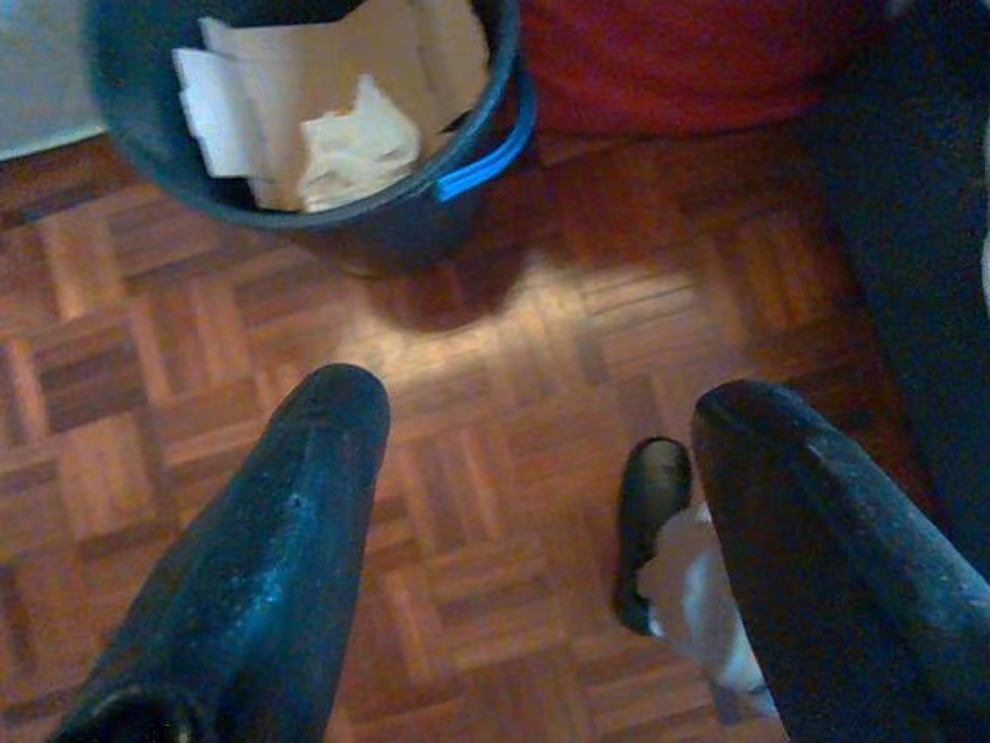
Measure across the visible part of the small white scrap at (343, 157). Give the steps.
Actual size ≈ 11.2 cm
Endpoints: (300, 194), (400, 111)
Apparent size = sqrt((400 - 300)^2 + (194 - 111)^2) = 130 px
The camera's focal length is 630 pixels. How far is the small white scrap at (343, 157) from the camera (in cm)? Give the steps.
Depth = focal length * actual size / apparent size = 630 * 11.2 / 130 = 54.3 cm
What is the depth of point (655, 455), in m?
0.629
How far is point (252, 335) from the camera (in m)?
0.680
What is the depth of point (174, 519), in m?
0.675
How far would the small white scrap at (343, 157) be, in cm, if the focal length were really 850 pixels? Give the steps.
Depth = focal length * actual size / apparent size = 850 * 11.2 / 130 = 73.2 cm
